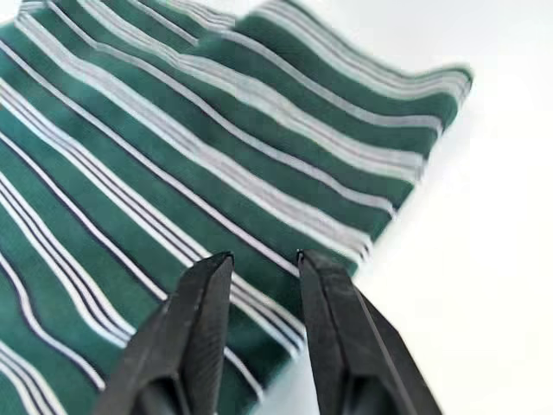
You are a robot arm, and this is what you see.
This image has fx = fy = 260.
Question: How far back from the lens is the spot at (62, 17)? Tell me briefly.
Answer: Looks like 16.8 cm.

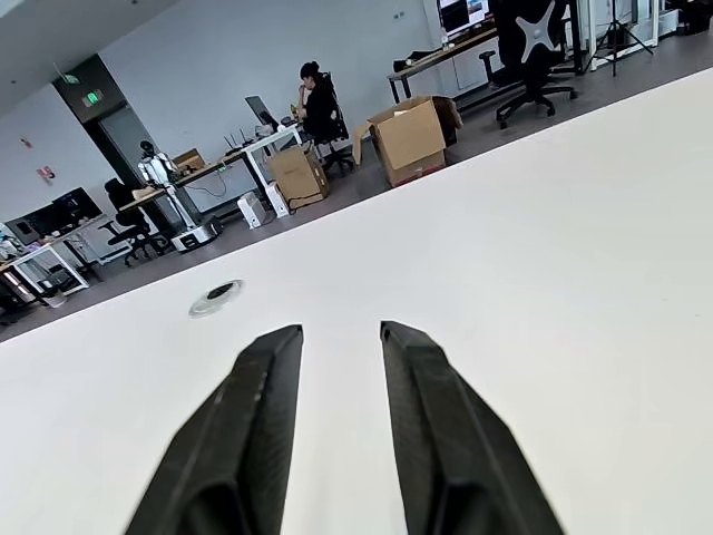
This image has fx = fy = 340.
Question: How far back from the lens is the spot at (255, 369)? Tell me briefly.
Answer: Looks like 7.2 cm.

